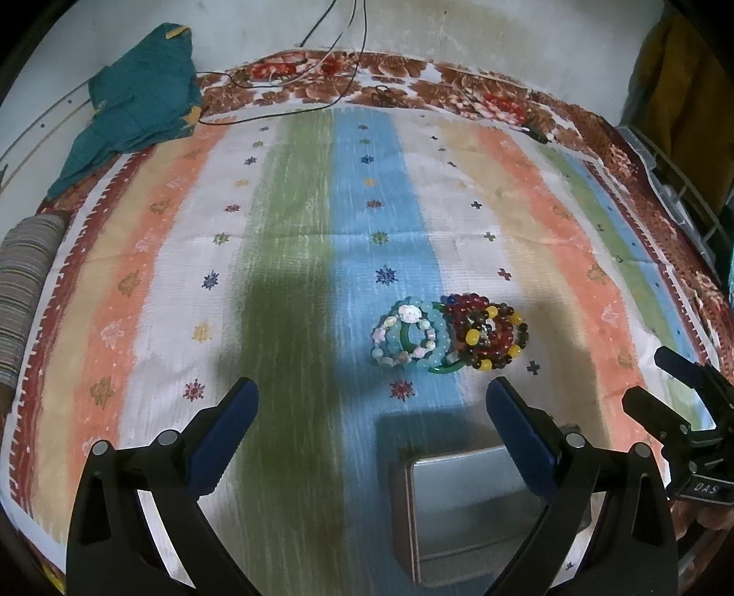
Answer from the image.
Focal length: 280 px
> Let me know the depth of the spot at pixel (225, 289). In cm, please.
26.0
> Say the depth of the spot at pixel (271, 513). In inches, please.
6.3
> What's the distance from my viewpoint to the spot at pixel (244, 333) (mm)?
239
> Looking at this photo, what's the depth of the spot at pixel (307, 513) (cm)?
16.5
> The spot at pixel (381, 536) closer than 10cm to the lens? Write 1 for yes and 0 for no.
0
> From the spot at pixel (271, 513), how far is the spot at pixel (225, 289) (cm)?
21.4
